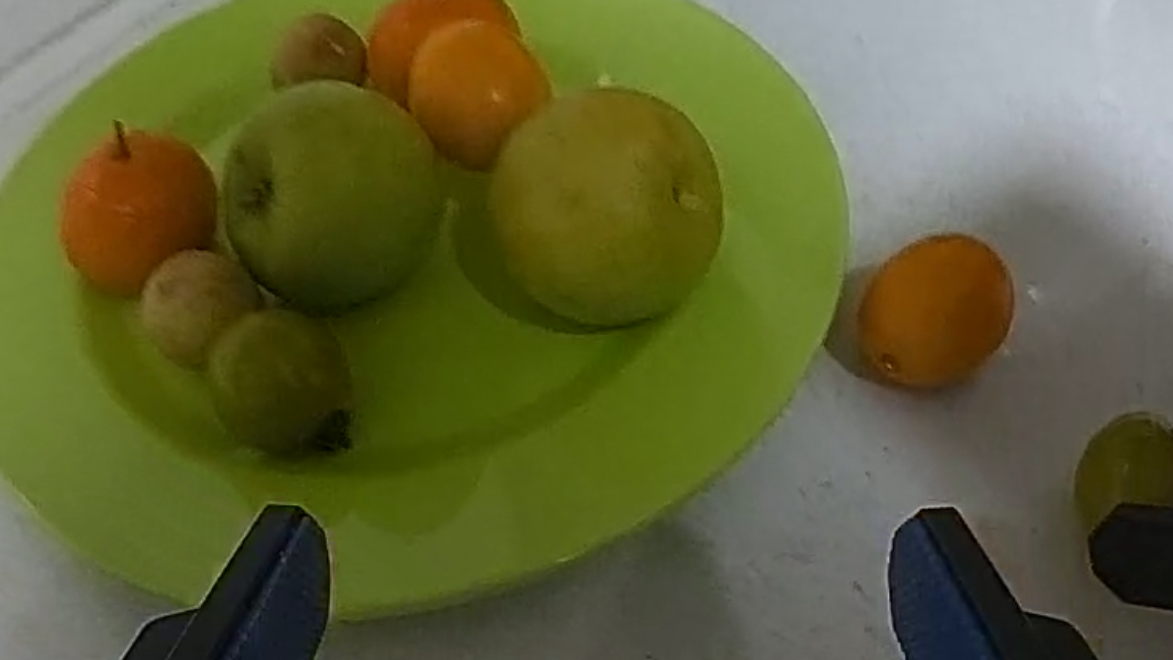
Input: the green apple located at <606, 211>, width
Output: I'd estimate 5 centimeters.
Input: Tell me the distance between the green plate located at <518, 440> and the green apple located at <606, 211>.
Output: ~5 centimeters
